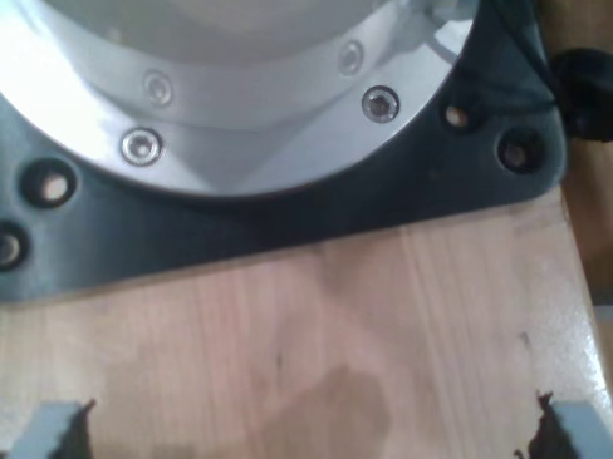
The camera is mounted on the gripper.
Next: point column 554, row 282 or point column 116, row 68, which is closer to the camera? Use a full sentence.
Between point column 116, row 68 and point column 554, row 282, the nearer to the camera turns out to be point column 116, row 68.
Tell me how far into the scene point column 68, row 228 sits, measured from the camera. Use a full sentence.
From the lens, point column 68, row 228 is about 177 mm away.
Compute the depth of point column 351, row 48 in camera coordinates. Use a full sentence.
The camera depth at point column 351, row 48 is 103 mm.
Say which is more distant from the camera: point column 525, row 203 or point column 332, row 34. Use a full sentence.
Of point column 525, row 203 and point column 332, row 34, the more distant from the viewpoint is point column 525, row 203.
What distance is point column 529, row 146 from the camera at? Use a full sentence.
Point column 529, row 146 has a depth from the camera of 190 mm.
